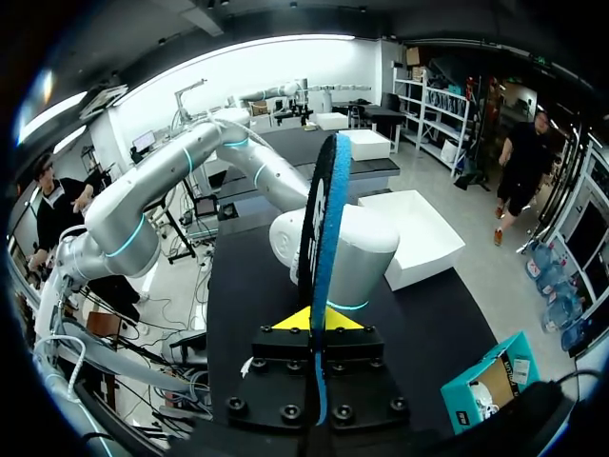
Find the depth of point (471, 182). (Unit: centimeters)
262
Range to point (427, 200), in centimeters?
234
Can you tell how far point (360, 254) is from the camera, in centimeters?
22
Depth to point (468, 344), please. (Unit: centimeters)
46
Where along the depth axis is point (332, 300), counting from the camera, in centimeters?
26
